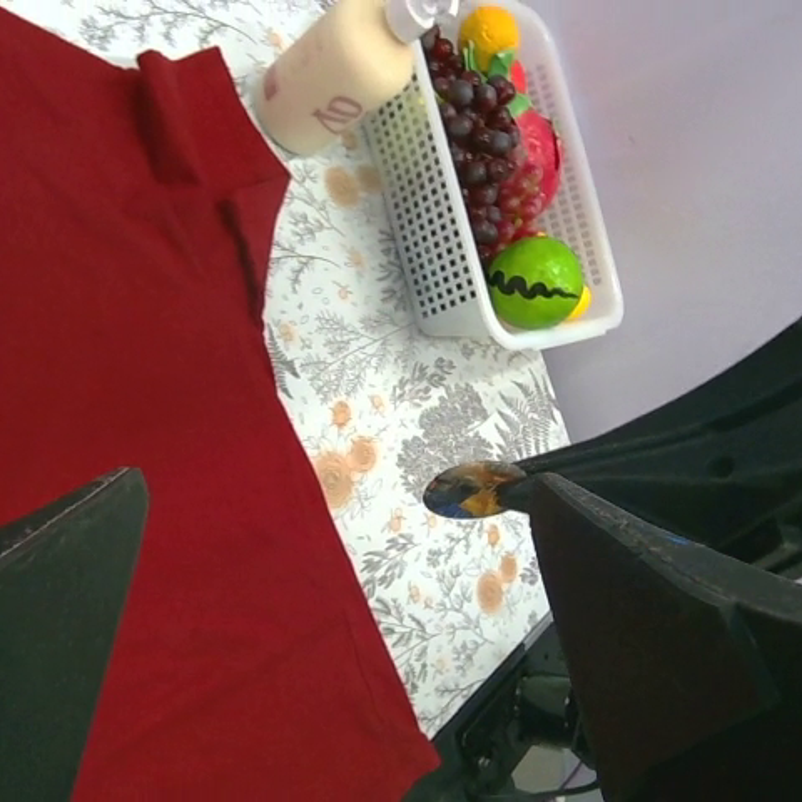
**Question:** Camera view: the plain dark red short-sleeved T-shirt near (x=47, y=218) left or right of the gripper?
**Answer:** Left

**Question:** is it lined up with the cream-coloured bottle near (x=348, y=65) within 40 mm or not
**Answer:** No

**Question:** After a 150 mm push forward along its pointing axis, is the end effector still shy of the plain dark red short-sleeved T-shirt near (x=47, y=218)?
**Answer:** Yes

